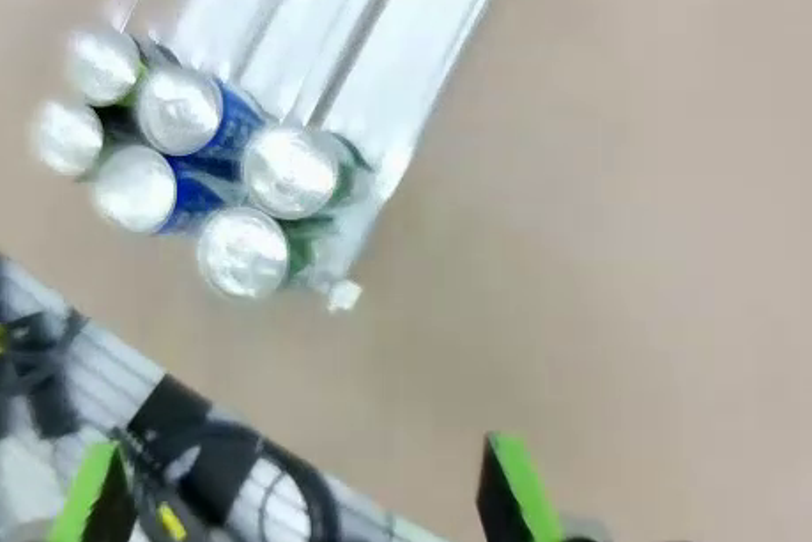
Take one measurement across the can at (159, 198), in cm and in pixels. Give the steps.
Physical size ≈ 4.5 cm
Endpoints: (144, 232), (178, 159)
Size in the image = √((178 - 144)² + (232 - 159)²) = 81 px
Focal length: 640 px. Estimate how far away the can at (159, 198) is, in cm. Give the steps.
Depth = focal length × physical size / size in the image = 640 × 4.5 / 81 = 35.6 cm
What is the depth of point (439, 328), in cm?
45.9
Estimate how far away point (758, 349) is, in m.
0.400
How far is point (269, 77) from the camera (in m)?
0.474
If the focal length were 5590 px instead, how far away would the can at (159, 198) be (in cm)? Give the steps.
Depth = focal length × physical size / size in the image = 5590 × 4.5 / 81 = 310.6 cm
